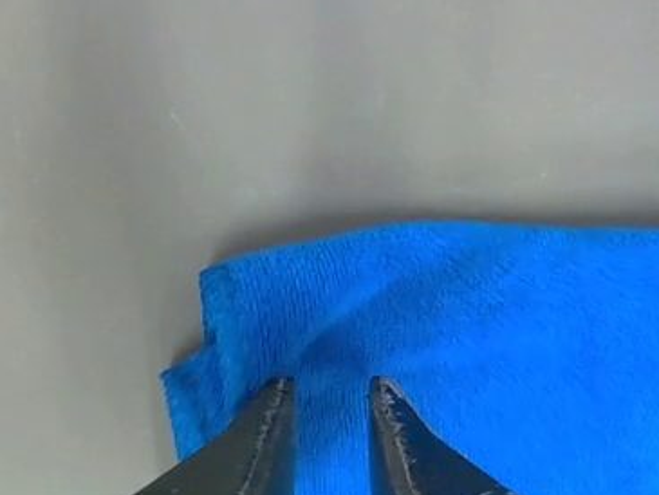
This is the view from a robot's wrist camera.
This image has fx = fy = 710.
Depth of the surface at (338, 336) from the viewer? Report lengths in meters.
0.153 meters
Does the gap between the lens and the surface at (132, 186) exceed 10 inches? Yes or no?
no
